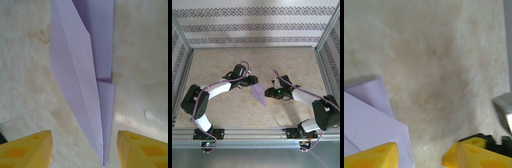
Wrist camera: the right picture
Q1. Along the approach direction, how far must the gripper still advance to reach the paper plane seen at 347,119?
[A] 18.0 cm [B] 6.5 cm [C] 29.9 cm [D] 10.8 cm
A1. [B] 6.5 cm

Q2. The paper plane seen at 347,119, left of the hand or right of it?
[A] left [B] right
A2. [A] left

